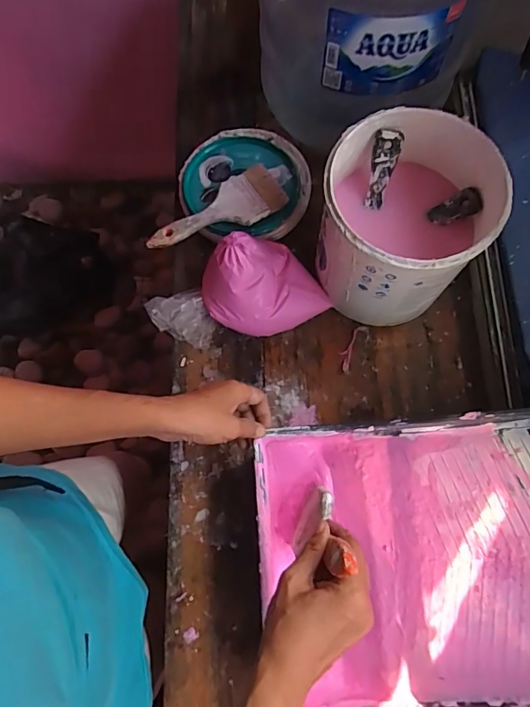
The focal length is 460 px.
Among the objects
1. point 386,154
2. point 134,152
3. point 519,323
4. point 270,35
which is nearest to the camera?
point 386,154

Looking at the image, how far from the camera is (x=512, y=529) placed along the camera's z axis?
1.566 ft

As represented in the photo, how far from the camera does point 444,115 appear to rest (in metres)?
0.468

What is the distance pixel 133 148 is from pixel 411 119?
1055 millimetres

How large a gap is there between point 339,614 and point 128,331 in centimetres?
122.0

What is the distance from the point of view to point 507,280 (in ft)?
1.849

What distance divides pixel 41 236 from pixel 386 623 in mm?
1212

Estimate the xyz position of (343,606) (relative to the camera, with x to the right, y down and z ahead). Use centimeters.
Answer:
(5.8, 18.8, 34.5)

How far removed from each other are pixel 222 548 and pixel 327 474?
14.7cm

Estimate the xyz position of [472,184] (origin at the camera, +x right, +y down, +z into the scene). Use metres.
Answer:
(0.224, -0.183, 0.501)

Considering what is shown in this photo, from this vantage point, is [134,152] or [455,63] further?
[134,152]

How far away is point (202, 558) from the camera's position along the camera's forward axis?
53.5cm

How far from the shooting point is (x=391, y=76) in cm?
51.2

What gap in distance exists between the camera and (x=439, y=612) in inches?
18.44

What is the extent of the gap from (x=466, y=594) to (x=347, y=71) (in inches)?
22.39

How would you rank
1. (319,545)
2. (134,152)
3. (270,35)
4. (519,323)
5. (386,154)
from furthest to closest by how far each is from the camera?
(134,152)
(270,35)
(519,323)
(386,154)
(319,545)

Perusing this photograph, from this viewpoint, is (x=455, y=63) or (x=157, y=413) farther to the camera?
(x=455, y=63)

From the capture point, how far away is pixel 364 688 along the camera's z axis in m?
0.475

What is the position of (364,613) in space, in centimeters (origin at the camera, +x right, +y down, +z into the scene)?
(7.4, 19.4, 34.6)

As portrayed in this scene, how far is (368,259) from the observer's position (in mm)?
453

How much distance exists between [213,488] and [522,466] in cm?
34.5

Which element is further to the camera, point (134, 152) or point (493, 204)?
point (134, 152)

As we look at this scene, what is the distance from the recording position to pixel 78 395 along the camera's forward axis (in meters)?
0.375
